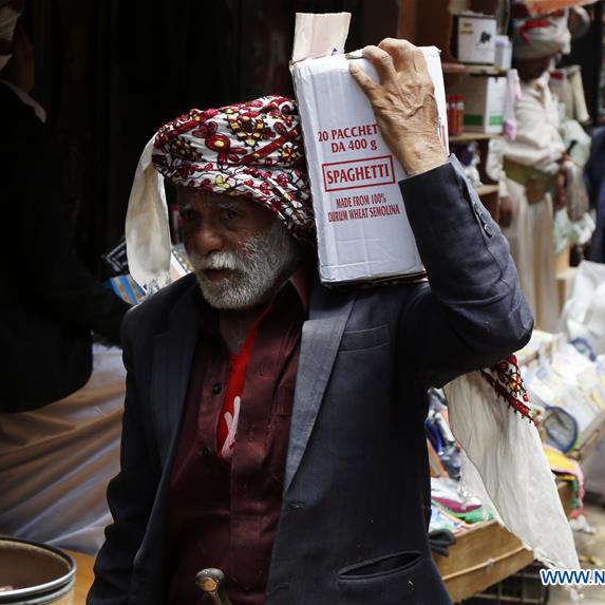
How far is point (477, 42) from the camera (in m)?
6.016
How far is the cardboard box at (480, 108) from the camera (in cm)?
651.2
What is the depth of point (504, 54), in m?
6.637
